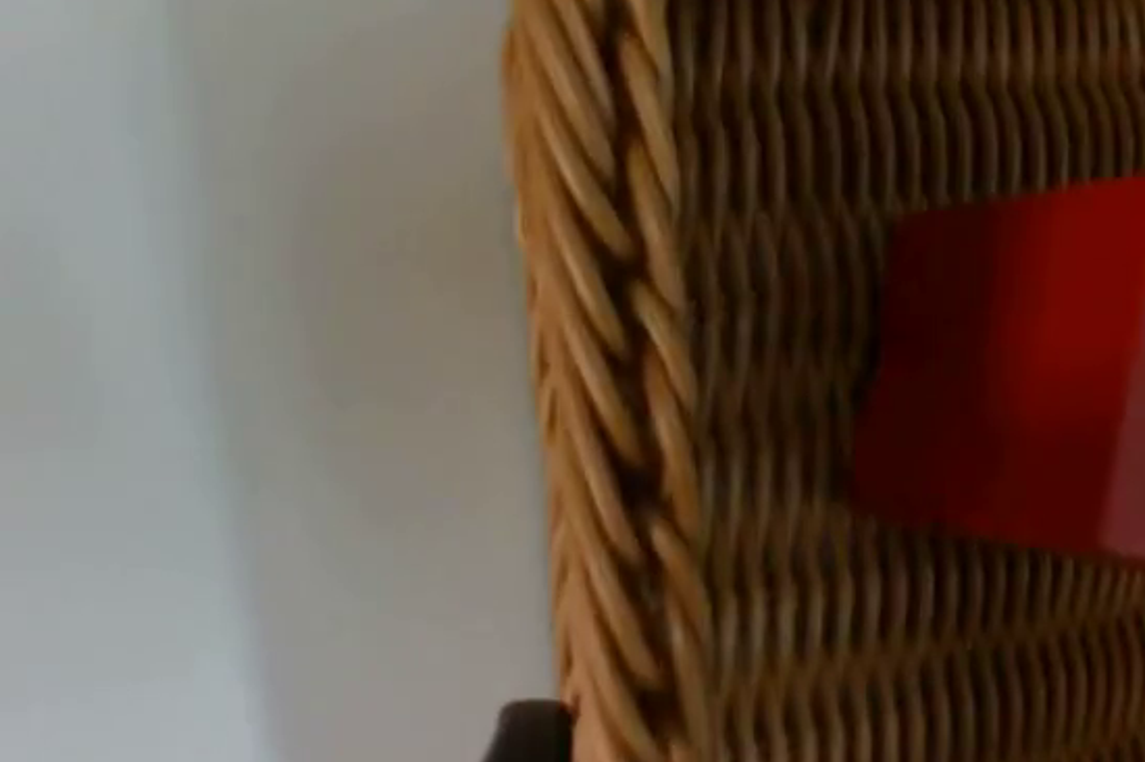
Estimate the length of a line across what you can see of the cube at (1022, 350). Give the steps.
Real size ≈ 4.8 cm
Endpoints: (1022, 198), (1022, 544)
Size in pixels = 544 - 198 = 346 px
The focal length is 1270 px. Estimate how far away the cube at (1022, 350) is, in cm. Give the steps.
Depth = focal length × real size / size in pixels = 1270 × 4.8 / 346 = 17.6 cm
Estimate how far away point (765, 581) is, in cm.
19.6
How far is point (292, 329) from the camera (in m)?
0.180
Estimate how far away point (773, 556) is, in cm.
19.5
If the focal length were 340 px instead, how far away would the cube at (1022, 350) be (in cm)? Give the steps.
Depth = focal length × real size / size in pixels = 340 × 4.8 / 346 = 4.7 cm
